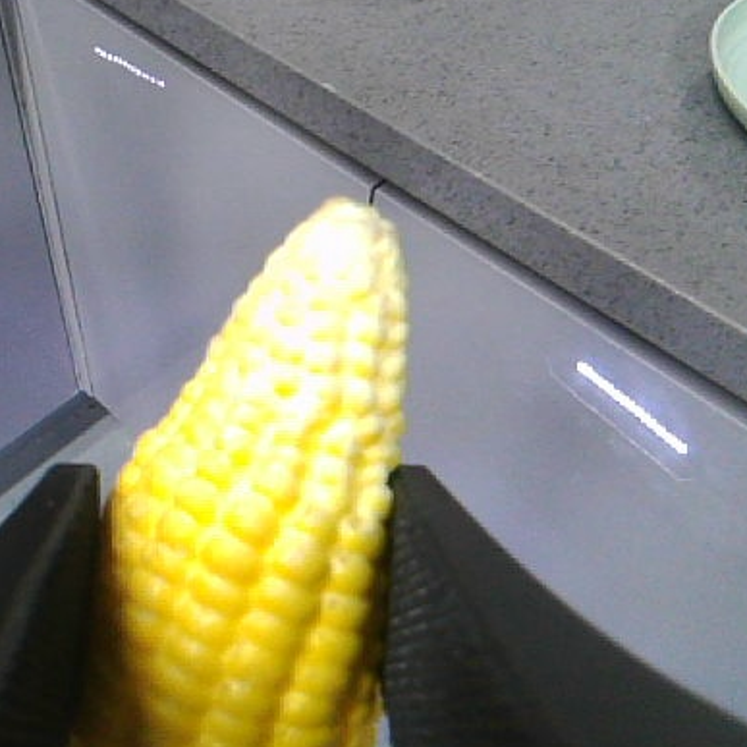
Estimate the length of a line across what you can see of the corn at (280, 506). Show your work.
Real size: about 3.1 cm
Endpoints: (119, 479), (384, 525)
Apparent size = sqrt((384 - 119)^2 + (525 - 479)^2) = 269 px
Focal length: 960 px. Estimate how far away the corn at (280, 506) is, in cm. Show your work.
Depth = focal length * real size / apparent size = 960 * 3.1 / 269 = 11.1 cm
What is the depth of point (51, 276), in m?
1.196
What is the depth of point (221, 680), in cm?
10.0
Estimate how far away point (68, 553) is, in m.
0.097
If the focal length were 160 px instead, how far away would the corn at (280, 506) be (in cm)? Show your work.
Depth = focal length * real size / apparent size = 160 * 3.1 / 269 = 1.8 cm
